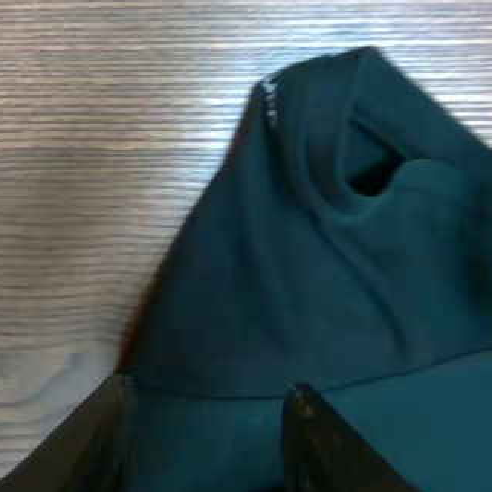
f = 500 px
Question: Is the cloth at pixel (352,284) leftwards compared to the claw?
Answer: no

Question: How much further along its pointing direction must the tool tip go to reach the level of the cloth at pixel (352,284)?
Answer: 0.110 m more.

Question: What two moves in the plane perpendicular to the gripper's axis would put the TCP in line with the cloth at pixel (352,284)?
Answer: Move the gripper 0.060 m to the right and 0.045 m down.

